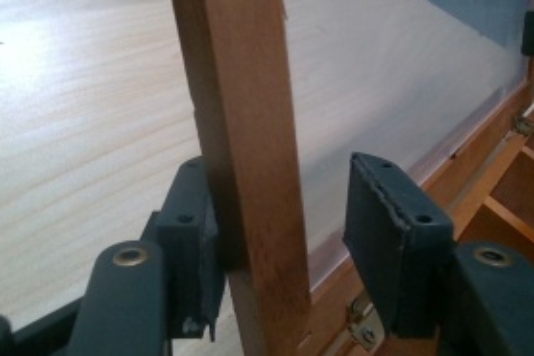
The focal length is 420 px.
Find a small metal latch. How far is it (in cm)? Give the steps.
Location: (367, 330)
Edge pixels: (353, 303), (375, 347)
Size in the image = sqrt((375 - 353)^2 + (347 - 303)^2) = 49 px
Real size: about 1.1 cm
Depth = focal length * real size / size in the image = 420 * 1.1 / 49 = 9.4 cm
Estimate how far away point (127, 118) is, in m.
0.220
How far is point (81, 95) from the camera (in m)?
0.221
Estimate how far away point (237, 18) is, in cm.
6.1
